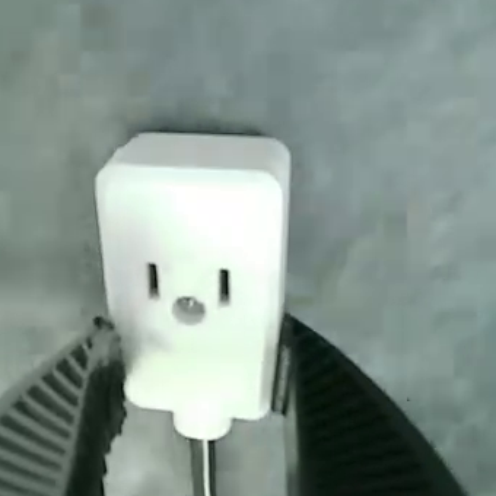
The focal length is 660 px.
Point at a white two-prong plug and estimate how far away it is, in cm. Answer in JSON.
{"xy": [193, 207], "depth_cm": 9.8}
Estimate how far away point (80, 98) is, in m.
0.112
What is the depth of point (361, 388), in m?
0.104
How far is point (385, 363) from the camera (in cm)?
12.9
